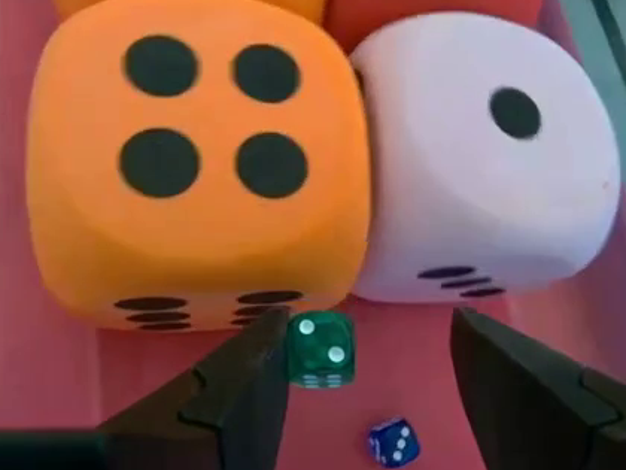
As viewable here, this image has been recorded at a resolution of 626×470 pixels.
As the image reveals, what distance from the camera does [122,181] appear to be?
11.1 cm

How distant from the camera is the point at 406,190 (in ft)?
0.417

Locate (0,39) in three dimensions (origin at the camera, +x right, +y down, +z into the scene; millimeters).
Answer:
(-123, -77, 196)

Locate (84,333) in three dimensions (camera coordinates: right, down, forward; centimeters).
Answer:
(-7.8, 3.4, 16.8)

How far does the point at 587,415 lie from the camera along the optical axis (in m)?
0.059

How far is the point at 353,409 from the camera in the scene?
0.177 meters

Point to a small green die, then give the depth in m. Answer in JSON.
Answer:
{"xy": [322, 349], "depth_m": 0.101}

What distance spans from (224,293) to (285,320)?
27mm

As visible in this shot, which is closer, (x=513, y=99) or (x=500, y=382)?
(x=500, y=382)

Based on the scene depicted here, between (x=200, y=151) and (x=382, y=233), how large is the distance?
53 mm

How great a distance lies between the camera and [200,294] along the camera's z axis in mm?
118

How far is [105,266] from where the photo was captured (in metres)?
0.111

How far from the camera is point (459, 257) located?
134 millimetres

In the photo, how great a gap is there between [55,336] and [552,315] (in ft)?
0.649

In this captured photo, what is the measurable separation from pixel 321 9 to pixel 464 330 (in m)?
0.112

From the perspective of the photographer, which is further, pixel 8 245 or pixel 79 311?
pixel 8 245

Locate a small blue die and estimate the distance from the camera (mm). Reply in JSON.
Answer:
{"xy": [392, 442], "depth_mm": 171}

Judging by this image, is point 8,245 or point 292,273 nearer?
point 292,273

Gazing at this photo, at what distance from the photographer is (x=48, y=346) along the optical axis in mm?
163
